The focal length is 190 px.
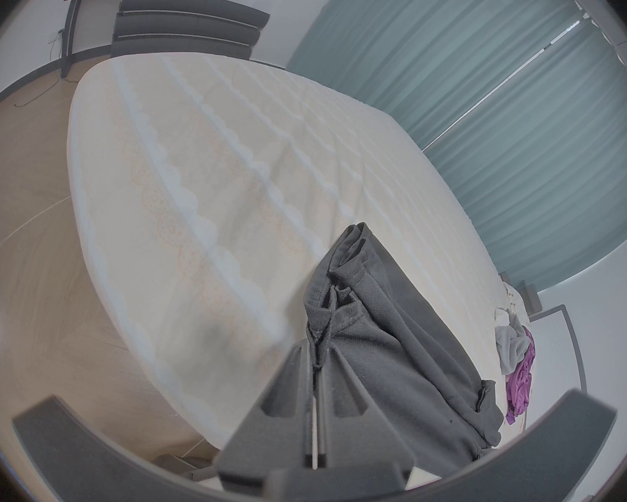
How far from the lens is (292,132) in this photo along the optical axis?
0.239 meters

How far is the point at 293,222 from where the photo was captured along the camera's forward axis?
17.0 centimetres

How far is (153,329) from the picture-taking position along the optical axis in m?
0.083

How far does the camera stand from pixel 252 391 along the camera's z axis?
9.7 cm

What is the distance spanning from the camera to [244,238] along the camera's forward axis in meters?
0.136

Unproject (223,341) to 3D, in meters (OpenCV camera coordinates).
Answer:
(-0.054, 0.054, 0.100)

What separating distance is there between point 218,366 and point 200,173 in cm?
14.4

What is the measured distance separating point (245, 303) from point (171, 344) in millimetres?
52

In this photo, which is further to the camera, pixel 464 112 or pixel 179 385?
pixel 464 112

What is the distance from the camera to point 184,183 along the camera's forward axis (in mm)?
124

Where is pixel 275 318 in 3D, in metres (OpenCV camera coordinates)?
(-0.026, 0.047, 0.125)

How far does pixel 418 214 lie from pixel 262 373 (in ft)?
1.323

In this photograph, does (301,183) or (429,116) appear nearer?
(301,183)

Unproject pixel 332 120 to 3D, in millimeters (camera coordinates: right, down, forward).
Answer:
(40, -279, 352)

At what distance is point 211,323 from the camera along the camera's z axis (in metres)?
0.101

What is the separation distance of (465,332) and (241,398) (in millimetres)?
404

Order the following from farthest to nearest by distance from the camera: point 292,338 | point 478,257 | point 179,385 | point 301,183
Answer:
point 478,257 → point 301,183 → point 292,338 → point 179,385

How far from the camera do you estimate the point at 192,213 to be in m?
0.120

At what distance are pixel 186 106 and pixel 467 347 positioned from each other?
22.66 inches

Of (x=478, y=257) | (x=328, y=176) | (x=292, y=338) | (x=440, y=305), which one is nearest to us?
(x=292, y=338)

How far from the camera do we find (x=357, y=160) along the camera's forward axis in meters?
0.316

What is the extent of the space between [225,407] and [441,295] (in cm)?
33.8

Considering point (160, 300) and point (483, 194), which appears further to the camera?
point (483, 194)
